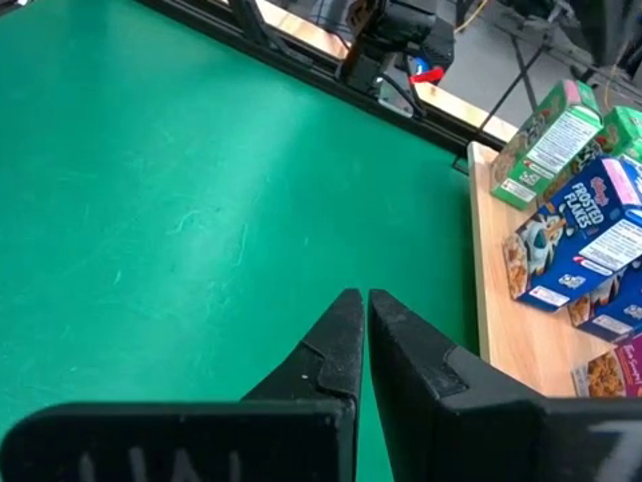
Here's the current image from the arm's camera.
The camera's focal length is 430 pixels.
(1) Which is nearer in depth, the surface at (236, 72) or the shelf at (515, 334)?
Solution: shelf at (515, 334)
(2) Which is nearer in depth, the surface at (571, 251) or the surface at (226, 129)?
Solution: surface at (571, 251)
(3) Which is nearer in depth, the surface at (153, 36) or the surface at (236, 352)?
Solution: surface at (236, 352)
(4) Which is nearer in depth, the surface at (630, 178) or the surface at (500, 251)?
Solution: surface at (630, 178)
